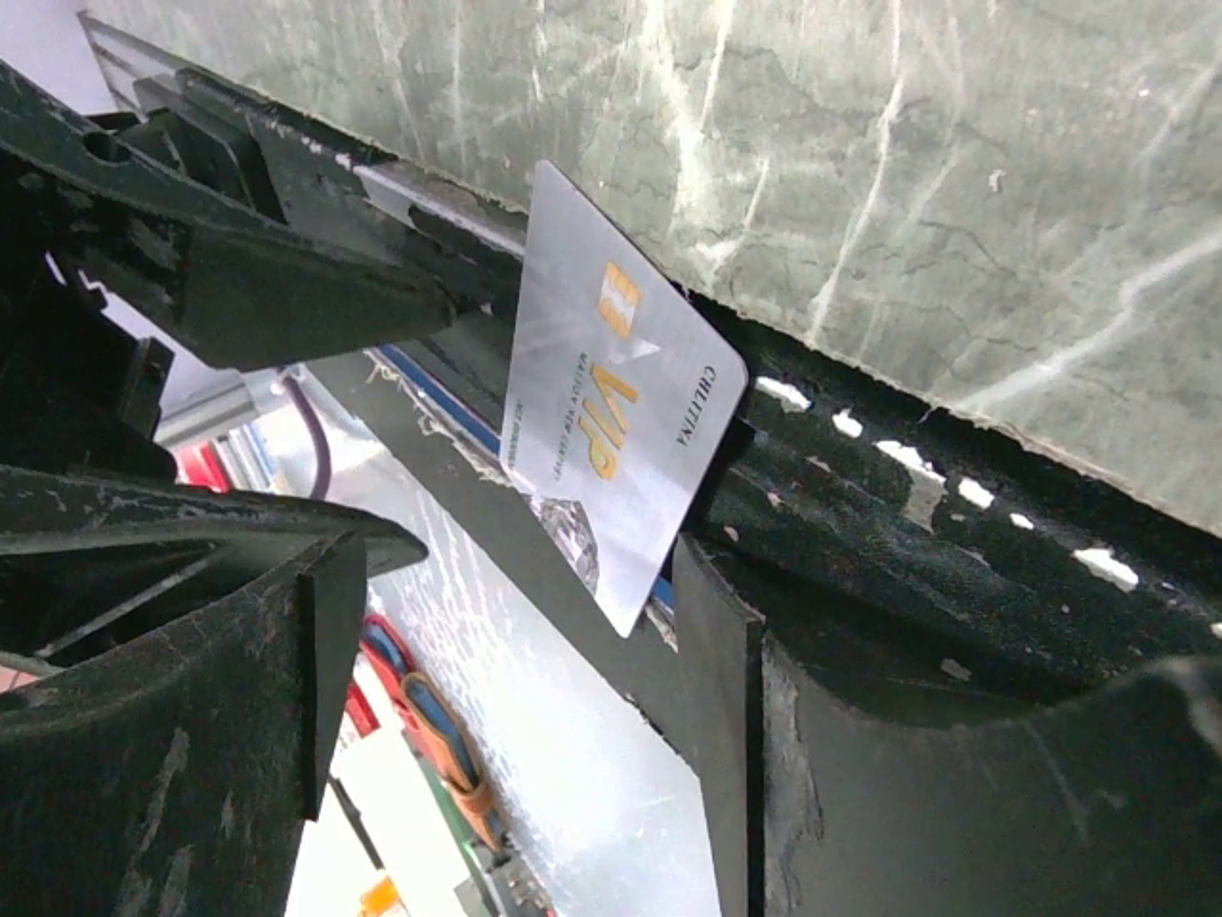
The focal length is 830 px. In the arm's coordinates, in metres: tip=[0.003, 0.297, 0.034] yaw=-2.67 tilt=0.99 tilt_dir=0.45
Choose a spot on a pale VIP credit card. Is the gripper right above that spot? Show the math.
Pale VIP credit card: pixel (629, 381)
Going straight down, the gripper lands at: (624, 502)
Gap right in the picture ≈ -0.004 m
Gap up in the picture ≈ 0.028 m
Picture right, in the arm's axes = (cos(yaw), sin(yaw)) = (cos(-2.67), sin(-2.67)) = (-0.891, -0.454)
Picture up, in the arm's axes = (-sin(yaw), cos(yaw)) = (0.454, -0.891)
Move = gap right × picture right + gap up × picture up = -0.004 × (-0.891, -0.454) + 0.028 × (0.454, -0.891) = (0.016, -0.023) m
Goal = tip + move = (0.003, 0.297) + (0.016, -0.023) = (0.019, 0.274) m
Length of the move = √(0.016² + (-0.023)²) = 0.028 m
Lined up (within 0.02 m)? 0.028 ≥ 0.02, so no
